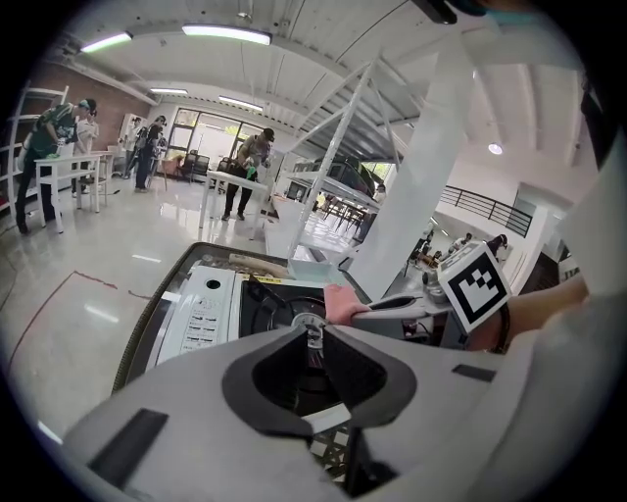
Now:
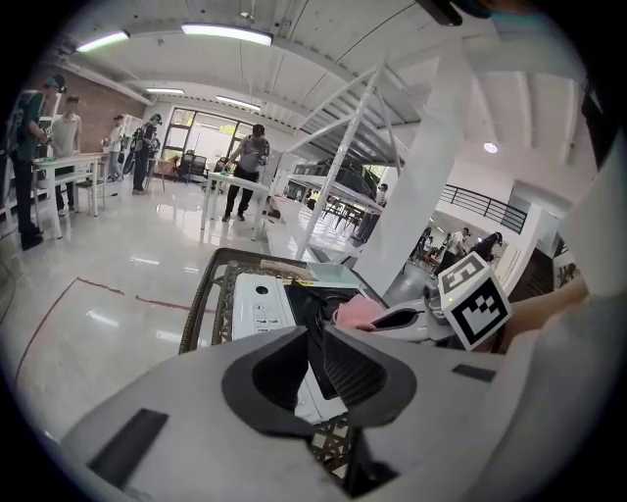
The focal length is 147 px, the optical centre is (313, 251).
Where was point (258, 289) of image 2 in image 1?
[209, 283]
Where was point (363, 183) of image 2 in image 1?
[360, 180]
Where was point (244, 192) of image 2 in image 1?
[243, 191]
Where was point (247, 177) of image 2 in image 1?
[246, 177]
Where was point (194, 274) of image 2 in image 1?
hidden
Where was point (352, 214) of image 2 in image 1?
[354, 215]
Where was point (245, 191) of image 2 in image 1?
[244, 190]
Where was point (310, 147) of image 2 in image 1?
[308, 145]
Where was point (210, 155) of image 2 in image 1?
[213, 155]
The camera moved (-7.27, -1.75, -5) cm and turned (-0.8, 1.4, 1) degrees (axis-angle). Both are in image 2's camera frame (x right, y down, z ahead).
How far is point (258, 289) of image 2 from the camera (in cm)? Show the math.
In image 1: (209, 283)
Lens distortion: too large to triangulate
Estimated depth ≈ 25.7 cm
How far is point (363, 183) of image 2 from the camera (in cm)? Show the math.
In image 1: (360, 180)
Lens distortion: too large to triangulate
Estimated depth ≈ 95.0 cm
